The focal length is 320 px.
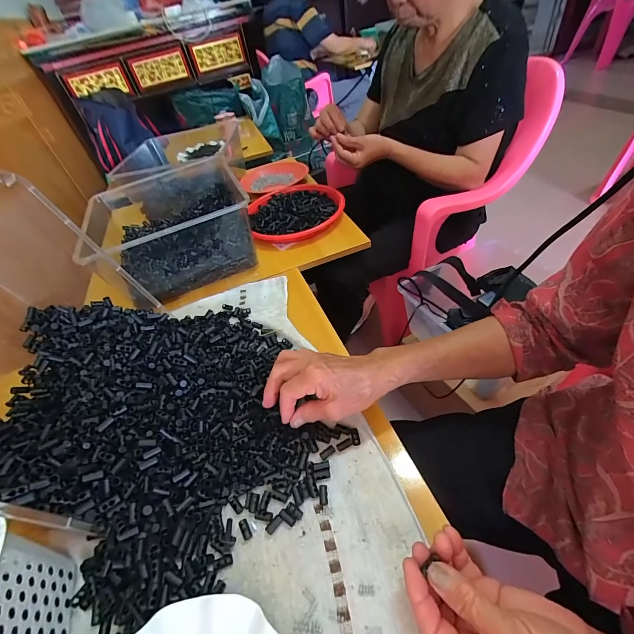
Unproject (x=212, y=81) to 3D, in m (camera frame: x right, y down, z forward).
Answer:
(-0.557, -1.252, 1.717)

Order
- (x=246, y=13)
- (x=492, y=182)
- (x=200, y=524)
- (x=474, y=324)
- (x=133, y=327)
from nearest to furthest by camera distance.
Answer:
1. (x=200, y=524)
2. (x=474, y=324)
3. (x=133, y=327)
4. (x=492, y=182)
5. (x=246, y=13)

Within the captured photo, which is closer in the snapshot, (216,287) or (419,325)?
(216,287)

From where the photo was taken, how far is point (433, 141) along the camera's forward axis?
0.775 m

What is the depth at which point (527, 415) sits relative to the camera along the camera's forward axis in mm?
417

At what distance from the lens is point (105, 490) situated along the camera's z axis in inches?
12.86

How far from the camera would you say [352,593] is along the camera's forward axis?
0.289m

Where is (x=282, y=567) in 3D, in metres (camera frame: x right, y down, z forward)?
(-0.033, 0.241, 0.312)

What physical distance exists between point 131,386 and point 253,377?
0.491 ft

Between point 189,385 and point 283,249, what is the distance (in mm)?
377

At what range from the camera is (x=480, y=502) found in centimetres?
38.3

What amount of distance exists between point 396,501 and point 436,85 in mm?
859

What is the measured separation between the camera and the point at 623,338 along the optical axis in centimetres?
25.1

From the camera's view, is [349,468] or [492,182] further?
[492,182]

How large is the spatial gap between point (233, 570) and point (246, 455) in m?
0.104

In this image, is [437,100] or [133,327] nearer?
[133,327]

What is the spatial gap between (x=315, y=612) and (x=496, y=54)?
0.914 metres

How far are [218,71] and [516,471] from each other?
2.120 meters

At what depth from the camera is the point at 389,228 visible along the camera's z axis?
80.2cm

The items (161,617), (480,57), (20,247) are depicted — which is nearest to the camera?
(161,617)

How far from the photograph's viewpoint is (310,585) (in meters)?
0.298

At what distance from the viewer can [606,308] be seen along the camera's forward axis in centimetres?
29.3

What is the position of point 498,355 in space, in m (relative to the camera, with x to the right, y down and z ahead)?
(0.208, 0.044, 0.369)
